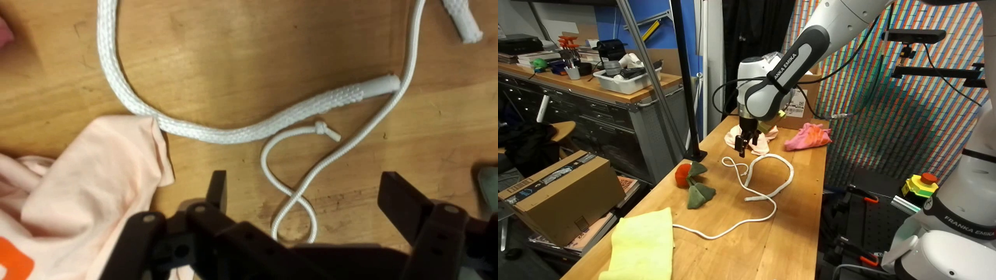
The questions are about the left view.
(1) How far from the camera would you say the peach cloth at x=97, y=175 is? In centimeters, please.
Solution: 23.2 centimeters
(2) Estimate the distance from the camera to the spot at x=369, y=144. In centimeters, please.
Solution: 26.1 centimeters
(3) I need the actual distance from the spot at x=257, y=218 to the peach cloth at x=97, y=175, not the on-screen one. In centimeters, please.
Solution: 15.2 centimeters
